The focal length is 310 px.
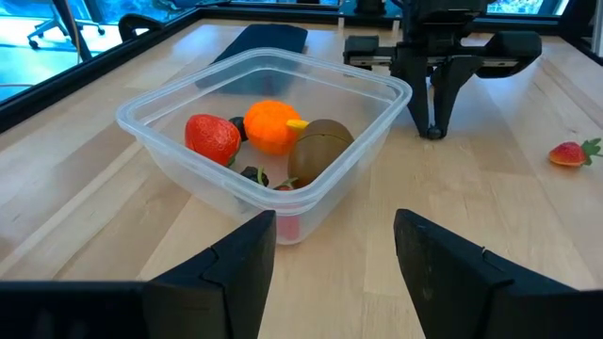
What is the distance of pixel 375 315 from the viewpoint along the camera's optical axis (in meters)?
0.173

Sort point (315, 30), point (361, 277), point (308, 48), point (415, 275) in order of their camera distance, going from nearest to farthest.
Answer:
point (415, 275) → point (361, 277) → point (308, 48) → point (315, 30)

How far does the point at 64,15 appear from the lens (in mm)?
2305

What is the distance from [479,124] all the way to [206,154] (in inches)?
11.09

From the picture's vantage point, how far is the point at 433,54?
11.65 inches

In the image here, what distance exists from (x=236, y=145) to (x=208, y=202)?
0.051 meters

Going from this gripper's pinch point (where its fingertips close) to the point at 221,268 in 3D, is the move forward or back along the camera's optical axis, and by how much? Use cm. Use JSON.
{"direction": "back", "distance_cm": 4.4}

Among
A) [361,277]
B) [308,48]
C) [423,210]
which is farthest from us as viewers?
[308,48]

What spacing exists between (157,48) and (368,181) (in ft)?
1.515

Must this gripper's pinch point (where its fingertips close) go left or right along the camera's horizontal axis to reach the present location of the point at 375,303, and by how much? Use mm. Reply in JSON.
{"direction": "right", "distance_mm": 32}

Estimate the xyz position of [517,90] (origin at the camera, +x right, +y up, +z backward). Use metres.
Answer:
(0.273, 0.105, -0.387)

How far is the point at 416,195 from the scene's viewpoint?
0.808ft

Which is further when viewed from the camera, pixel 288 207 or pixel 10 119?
pixel 10 119

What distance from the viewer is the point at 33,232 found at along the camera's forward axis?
0.221 m

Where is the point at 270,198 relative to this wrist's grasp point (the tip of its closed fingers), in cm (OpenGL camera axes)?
(-2.7, 0.6, -4.2)

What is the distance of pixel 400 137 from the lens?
1.014 ft

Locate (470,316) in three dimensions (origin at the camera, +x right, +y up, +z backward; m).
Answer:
(0.034, -0.029, -0.061)

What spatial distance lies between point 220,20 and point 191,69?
27.6 centimetres

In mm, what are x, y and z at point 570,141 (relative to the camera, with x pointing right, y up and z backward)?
(265, 31, -301)

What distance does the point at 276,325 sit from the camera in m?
0.170

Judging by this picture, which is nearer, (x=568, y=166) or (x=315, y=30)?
(x=568, y=166)

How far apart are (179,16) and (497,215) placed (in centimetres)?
65.7

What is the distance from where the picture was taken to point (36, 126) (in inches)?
13.10

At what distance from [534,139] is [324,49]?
1.086ft

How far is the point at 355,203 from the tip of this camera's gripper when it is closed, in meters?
0.133

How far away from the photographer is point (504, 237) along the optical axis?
0.213 metres

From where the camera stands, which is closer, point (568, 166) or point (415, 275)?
point (415, 275)
